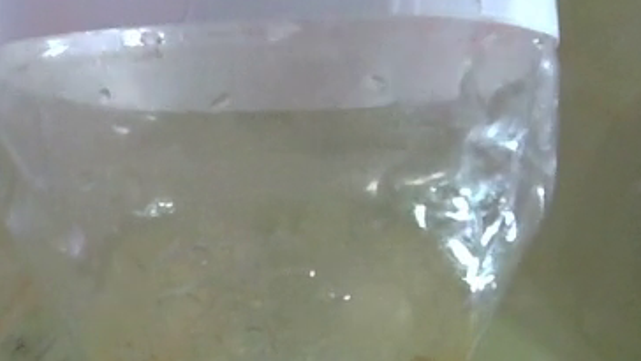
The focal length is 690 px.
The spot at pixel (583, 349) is 0 millimeters above the table.
